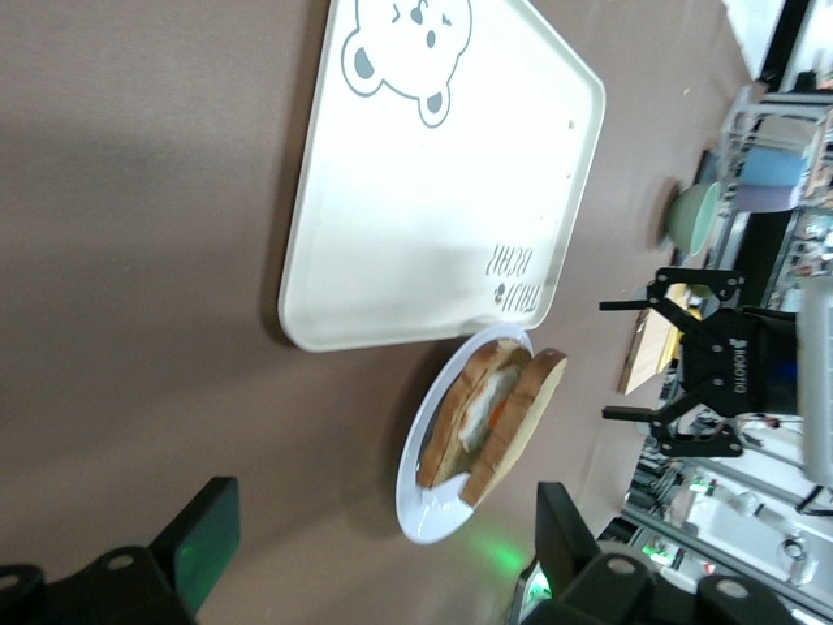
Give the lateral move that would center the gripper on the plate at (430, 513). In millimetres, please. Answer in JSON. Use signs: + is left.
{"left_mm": -19}
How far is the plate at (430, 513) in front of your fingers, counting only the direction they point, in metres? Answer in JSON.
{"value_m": 0.295}
